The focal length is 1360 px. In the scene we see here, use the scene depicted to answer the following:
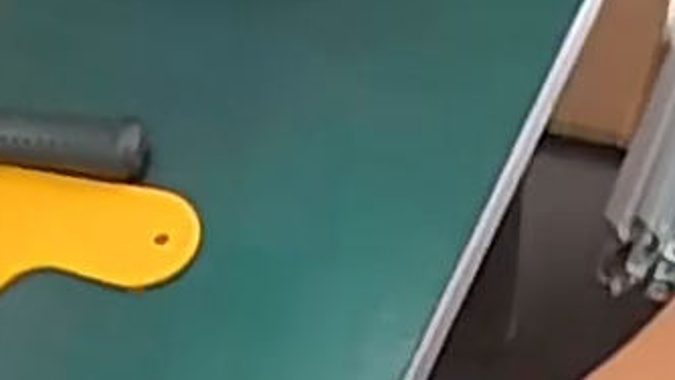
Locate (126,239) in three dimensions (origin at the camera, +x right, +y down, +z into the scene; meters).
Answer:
(-0.069, 0.016, 0.444)

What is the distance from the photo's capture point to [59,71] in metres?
0.552

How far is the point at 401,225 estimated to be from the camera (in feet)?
2.005

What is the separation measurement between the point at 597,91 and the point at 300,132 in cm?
31.3

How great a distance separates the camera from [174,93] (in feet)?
1.855

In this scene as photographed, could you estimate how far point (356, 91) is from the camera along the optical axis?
58.2 cm

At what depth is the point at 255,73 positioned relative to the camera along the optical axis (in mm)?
567

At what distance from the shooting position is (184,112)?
0.569 metres

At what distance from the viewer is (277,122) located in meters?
0.577

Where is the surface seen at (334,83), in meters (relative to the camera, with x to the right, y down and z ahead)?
(-0.001, -0.045, 0.578)

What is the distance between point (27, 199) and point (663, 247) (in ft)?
0.952

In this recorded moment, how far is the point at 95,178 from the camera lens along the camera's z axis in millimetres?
456

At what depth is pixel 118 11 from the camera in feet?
1.784

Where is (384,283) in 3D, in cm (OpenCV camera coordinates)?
(2.2, 4.3, 62.4)
